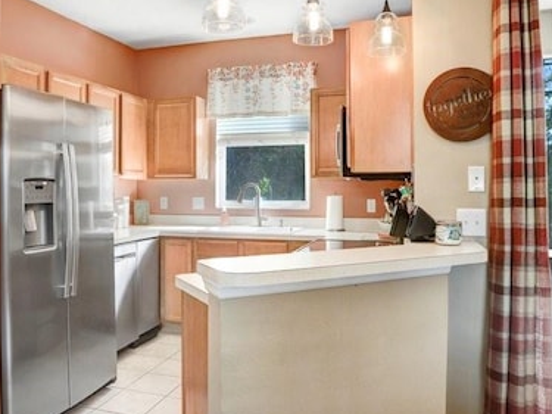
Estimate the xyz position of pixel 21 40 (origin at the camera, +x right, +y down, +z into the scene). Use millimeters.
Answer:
(-1894, -1237, 3429)

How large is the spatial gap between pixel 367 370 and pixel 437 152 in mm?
1115

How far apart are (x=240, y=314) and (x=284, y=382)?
0.91 ft

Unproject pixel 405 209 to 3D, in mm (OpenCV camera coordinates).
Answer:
(632, 10, 2470)

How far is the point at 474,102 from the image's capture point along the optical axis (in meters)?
2.25

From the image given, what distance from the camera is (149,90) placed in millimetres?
4876

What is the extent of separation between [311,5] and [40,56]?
8.45 ft

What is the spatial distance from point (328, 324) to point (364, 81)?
1.72 meters

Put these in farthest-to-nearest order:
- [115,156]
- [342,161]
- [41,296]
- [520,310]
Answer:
1. [115,156]
2. [342,161]
3. [41,296]
4. [520,310]

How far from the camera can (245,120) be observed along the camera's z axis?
4650mm

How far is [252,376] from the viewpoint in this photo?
1488mm

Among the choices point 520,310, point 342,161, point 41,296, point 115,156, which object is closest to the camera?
point 520,310

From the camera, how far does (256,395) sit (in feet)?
4.93

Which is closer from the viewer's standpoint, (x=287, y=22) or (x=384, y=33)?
(x=384, y=33)

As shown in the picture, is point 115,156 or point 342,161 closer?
point 342,161

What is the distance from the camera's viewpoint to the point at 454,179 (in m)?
2.32

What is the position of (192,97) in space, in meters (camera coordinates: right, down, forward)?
(-0.79, -1.02, 4.44)

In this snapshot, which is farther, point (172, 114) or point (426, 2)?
point (172, 114)

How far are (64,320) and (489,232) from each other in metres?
2.22

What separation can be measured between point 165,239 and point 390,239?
2.03m

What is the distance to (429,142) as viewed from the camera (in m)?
2.34

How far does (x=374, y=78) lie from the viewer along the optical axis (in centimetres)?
285

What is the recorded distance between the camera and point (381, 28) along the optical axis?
215 centimetres
